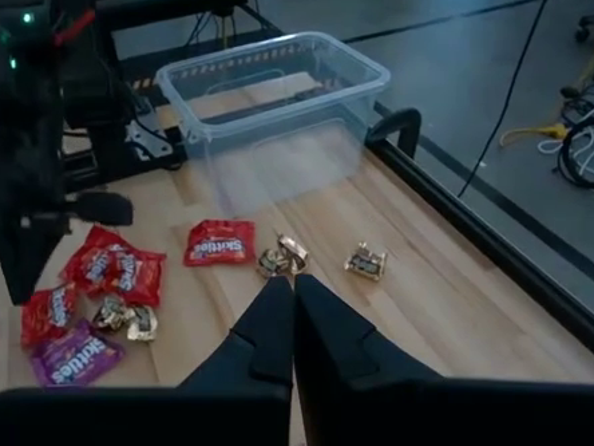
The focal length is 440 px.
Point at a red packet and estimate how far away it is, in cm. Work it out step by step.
Position in the image: (221, 243)
Edge pixels: (187, 243), (253, 243)
Size in the image = 253 - 187 = 66 px
True size ≈ 8.0 cm
Distance from the camera = focal length * true size / size in the image = 440 * 8.0 / 66 = 53.3 cm
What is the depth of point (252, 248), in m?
0.52
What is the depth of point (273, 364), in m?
0.06
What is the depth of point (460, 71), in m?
2.65
